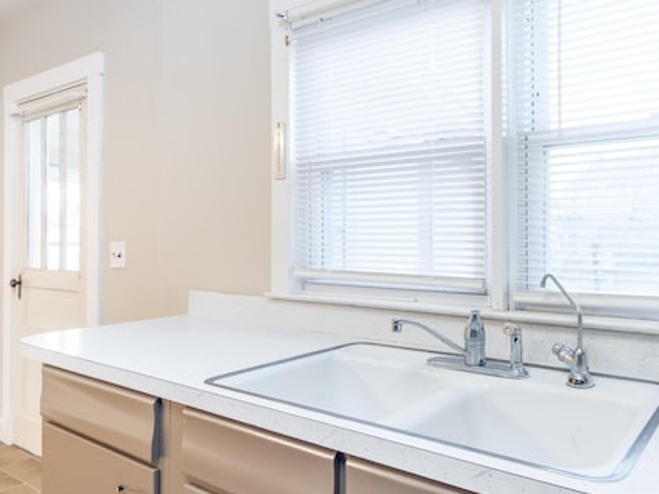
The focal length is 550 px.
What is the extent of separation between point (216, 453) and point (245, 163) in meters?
1.25

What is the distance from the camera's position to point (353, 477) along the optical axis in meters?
0.97

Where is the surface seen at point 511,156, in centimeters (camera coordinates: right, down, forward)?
(51, -25, 148)

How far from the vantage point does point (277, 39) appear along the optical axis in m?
2.06

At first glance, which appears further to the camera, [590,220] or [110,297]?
[110,297]

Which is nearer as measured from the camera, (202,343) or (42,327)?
(202,343)

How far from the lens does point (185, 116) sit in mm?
2444

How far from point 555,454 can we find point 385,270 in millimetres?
793

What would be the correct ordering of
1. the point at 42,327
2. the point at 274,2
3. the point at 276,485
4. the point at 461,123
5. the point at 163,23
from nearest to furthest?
the point at 276,485
the point at 461,123
the point at 274,2
the point at 163,23
the point at 42,327

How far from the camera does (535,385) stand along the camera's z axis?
4.01 ft

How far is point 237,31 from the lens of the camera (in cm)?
222

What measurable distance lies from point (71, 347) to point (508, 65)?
150 centimetres

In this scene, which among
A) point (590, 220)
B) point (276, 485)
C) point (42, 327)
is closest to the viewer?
point (276, 485)

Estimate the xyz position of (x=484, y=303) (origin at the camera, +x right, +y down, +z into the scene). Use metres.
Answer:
(0.45, 0.16, 1.55)

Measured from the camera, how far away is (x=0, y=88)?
3670 mm

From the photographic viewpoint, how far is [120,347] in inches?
67.3

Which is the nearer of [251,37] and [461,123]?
[461,123]

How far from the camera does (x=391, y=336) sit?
5.58 ft

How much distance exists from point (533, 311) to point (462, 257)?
0.86ft

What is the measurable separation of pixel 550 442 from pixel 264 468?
0.61 meters

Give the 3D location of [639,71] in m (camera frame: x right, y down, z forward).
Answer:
(0.76, -0.43, 1.27)

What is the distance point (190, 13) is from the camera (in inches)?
95.3

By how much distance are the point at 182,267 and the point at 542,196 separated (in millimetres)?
1600
